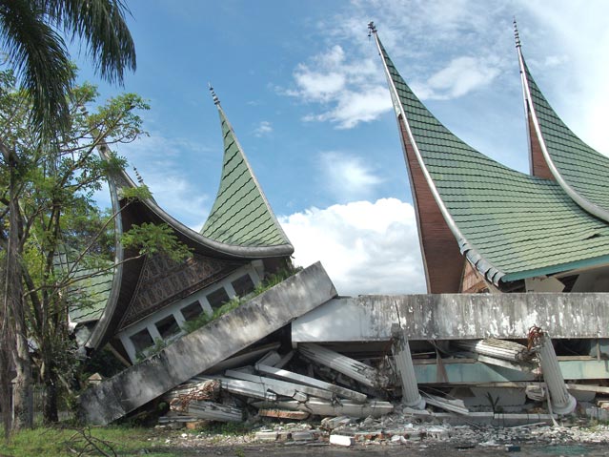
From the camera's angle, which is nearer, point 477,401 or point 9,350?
point 9,350

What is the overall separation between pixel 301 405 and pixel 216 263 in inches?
154

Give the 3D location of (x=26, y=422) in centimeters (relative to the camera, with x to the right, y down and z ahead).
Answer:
(-371, 258, 821)

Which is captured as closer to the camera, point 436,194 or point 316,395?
point 316,395

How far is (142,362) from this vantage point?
9.21 metres

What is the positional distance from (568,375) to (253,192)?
7117 mm

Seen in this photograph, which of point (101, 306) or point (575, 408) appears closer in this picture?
point (575, 408)

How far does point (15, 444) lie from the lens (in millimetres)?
7081

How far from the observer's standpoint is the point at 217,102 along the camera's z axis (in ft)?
46.5

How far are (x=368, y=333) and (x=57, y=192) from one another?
5.06m

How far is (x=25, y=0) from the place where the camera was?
21.2 ft

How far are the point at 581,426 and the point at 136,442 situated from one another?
6277mm

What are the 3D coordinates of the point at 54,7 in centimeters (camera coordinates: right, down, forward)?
(-270, -239, 667)

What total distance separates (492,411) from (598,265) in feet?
12.1

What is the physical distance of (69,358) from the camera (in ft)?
32.8

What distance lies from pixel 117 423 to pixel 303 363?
3057 millimetres

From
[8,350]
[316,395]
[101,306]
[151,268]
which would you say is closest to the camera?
[8,350]

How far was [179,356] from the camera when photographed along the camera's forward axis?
365 inches

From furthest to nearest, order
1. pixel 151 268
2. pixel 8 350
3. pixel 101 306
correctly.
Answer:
1. pixel 101 306
2. pixel 151 268
3. pixel 8 350

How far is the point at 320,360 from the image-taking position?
31.6ft

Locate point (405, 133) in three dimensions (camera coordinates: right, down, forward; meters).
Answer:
(2.39, -2.26, 14.60)

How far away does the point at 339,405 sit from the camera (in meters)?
8.94

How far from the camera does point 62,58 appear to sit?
6.72 m
